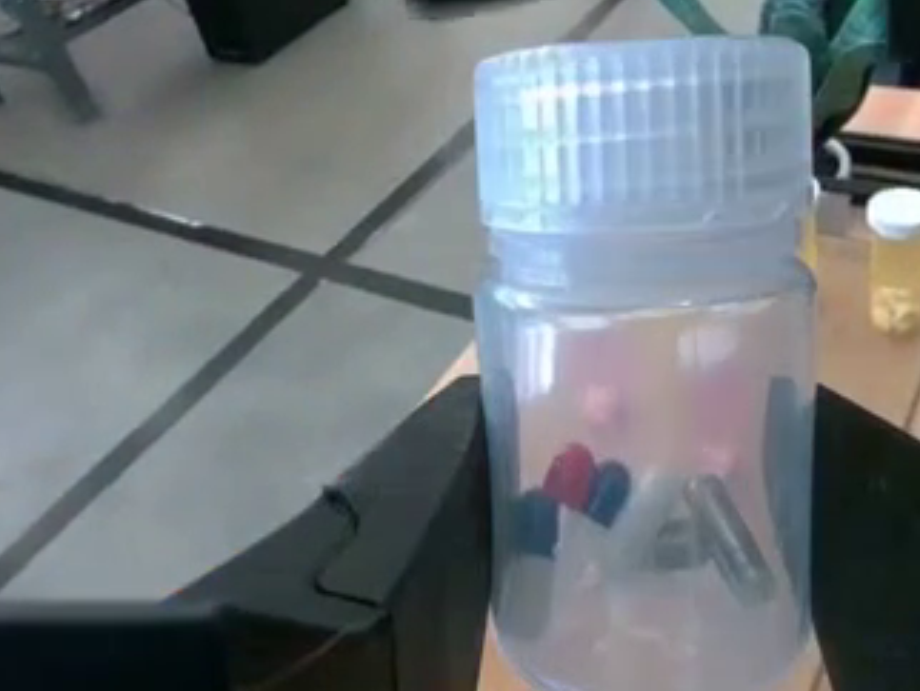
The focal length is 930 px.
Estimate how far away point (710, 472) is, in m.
0.089
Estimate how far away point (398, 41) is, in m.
3.270
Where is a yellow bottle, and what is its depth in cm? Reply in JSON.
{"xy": [898, 212], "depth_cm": 37.7}
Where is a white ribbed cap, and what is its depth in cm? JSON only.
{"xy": [644, 138], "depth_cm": 8.4}
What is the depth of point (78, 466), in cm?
184.7
